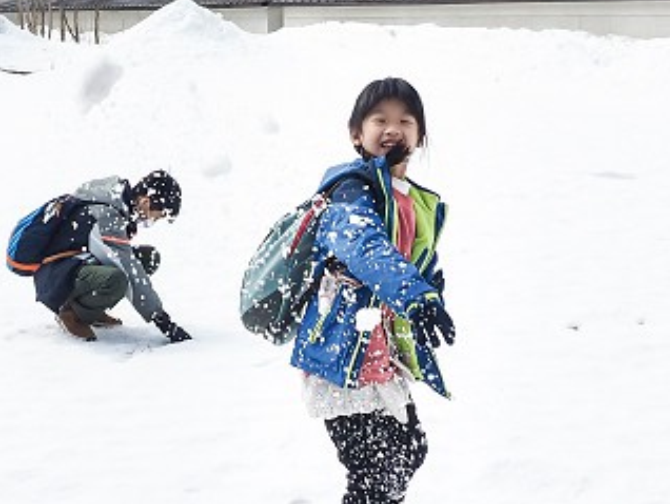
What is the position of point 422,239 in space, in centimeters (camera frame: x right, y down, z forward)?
(24, -4, 349)

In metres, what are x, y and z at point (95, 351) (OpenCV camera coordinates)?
(-1.26, 0.52, 6.48)

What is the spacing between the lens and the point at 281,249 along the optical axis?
11.4 ft

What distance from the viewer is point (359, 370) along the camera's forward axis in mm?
3386

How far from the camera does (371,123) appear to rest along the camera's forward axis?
11.2 ft

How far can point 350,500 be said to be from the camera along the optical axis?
3.49 metres

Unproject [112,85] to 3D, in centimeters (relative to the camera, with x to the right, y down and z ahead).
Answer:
(-241, -180, 1321)

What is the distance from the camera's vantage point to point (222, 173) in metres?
11.0

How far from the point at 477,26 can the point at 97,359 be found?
19.4 m

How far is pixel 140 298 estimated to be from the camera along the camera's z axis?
6579 mm

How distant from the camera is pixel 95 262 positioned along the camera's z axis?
6546 mm

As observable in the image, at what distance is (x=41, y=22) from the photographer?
1551 inches

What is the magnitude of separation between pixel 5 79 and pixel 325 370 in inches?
725

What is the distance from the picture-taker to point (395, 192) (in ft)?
11.2
